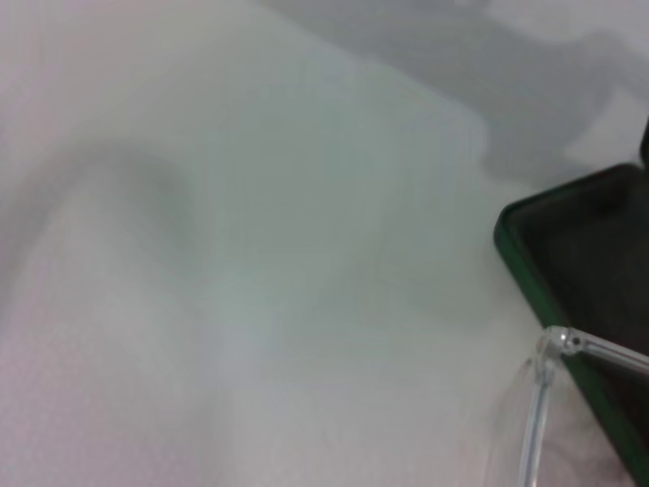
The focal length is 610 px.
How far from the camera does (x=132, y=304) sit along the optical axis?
0.743 feet

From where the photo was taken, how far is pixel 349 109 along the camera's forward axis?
0.881 feet

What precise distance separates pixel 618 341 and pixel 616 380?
1.4 cm

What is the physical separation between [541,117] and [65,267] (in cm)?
20.3

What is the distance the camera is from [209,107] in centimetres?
27.0

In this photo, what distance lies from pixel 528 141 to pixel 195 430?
0.174 metres

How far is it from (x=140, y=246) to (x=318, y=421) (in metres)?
0.096

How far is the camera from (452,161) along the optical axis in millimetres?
255

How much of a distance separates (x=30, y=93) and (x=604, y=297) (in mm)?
255

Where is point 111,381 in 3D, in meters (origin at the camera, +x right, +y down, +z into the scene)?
(-0.076, 0.047, 0.213)

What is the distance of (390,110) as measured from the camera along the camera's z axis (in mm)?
268

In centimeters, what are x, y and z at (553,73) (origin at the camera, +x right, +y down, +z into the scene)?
(9.9, -7.6, 27.6)

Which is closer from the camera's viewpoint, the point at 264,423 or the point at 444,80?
the point at 264,423

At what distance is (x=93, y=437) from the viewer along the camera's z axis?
204 millimetres

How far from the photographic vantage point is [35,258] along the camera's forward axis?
23.6 cm

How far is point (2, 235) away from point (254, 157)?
102 millimetres

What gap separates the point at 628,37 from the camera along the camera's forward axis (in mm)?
285

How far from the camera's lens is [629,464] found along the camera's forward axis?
193 millimetres

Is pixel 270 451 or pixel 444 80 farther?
pixel 444 80

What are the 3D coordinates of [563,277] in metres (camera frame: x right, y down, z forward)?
(0.081, 0.011, 0.216)

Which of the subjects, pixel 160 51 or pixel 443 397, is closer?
pixel 443 397
